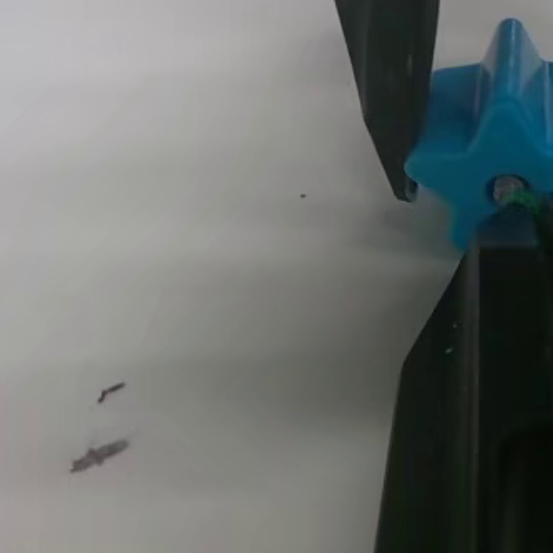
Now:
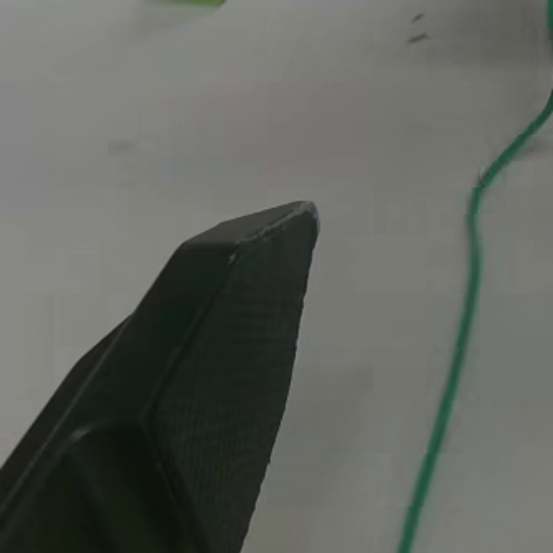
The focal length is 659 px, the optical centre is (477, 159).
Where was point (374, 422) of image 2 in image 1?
out of view
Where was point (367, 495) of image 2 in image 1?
out of view
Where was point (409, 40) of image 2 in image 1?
[92, 473]
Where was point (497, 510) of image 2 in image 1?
out of view
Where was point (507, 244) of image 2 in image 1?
out of view
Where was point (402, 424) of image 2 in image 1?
out of view
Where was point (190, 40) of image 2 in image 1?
out of view
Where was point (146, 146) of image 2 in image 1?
out of view
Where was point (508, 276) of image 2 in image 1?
out of view
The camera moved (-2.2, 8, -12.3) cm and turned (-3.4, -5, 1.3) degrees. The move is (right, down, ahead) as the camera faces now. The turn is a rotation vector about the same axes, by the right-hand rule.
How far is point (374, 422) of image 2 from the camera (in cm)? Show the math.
Same point in image 1: out of view, so can't triangulate
Estimated depth ≈ 13.2 cm
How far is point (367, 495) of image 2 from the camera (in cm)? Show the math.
Same point in image 1: out of view, so can't triangulate
Estimated depth ≈ 12.2 cm
